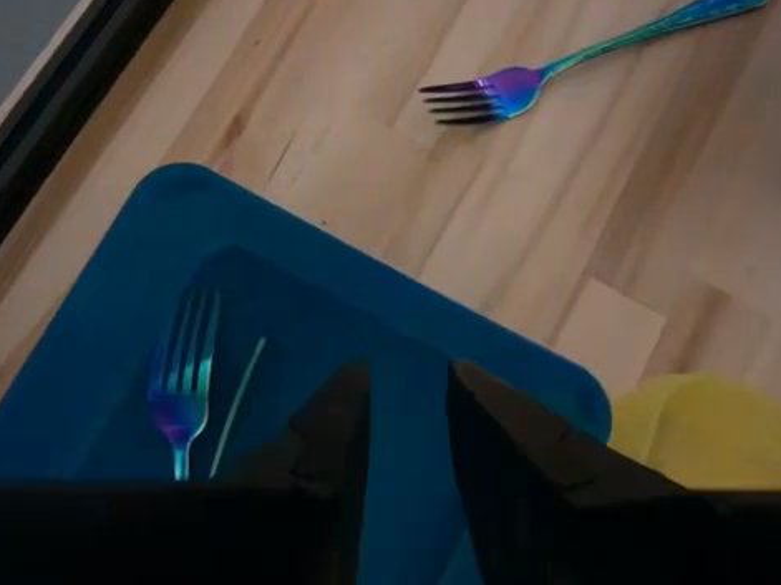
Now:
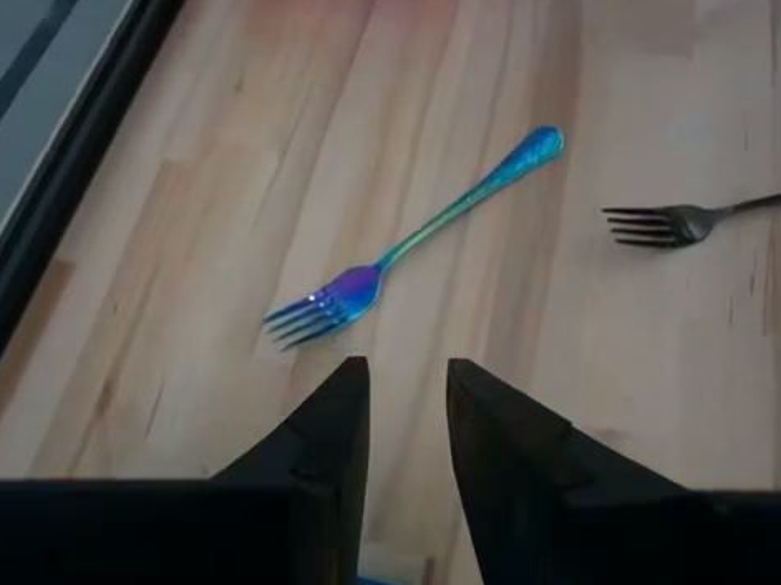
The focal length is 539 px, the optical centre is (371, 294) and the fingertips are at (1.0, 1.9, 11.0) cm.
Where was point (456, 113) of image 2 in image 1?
out of view
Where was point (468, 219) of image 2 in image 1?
[644, 49]
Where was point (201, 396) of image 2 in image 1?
[333, 153]
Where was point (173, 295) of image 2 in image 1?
[320, 43]
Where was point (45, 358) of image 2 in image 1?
[178, 72]
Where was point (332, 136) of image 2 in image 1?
out of view
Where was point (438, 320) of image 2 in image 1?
[589, 142]
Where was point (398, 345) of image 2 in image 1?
[543, 153]
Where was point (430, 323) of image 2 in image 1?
[579, 143]
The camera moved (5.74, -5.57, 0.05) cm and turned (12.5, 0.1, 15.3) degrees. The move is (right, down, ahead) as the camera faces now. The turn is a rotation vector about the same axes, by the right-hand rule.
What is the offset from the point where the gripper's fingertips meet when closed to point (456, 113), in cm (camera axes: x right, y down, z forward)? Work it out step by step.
In image 1: out of view, so can't triangulate
Depth ≈ 32.8 cm
Right of the camera = (x − centre x) × depth ÷ focal length = (456 − 371) × 32.8 ÷ 539 = 5.2 cm
Down from the camera = (y − centre y) × depth ÷ focal length = (113 − 294) × 32.8 ÷ 539 = -11.0 cm
Offset = (right, down, depth) − fingertips = (5.2, -11.0, 32.8) − (1.0, 1.9, 11.0) = (4.2, -12.9, 21.8) cm
Between the fingers? no
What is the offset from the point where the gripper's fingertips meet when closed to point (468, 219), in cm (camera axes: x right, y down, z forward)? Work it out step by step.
In image 1: (644, 49)
Lens distortion: small
Corrected for the turn = (644, 49) rotated by (-12.5, -0.1, -15.3) degrees = (567, 123)
Parallax in x = 567 − 468 = 99 px
Pixels from centre = 567 − 371 = 196 px
Depth = (focal length × move right − pixels from centre × move ahead) ÷ parallax = (539 × 5.74 − 196 × 0.05) ÷ 99 = (3093.86 − 9.8) ÷ 99 = 3084.06 ÷ 99 = 31.2 cm
Right of the camera = (x − centre x) × depth ÷ focal length = (468 − 371) × 31.2 ÷ 539 = 5.6 cm
Down from the camera = (y − centre y) × depth ÷ focal length = (219 − 294) × 31.2 ÷ 539 = -4.3 cm
Offset = (right, down, depth) − fingertips = (5.6, -4.3, 31.2) − (1.0, 1.9, 11.0) = (4.6, -6.2, 20.2) cm
Between the fingers? no
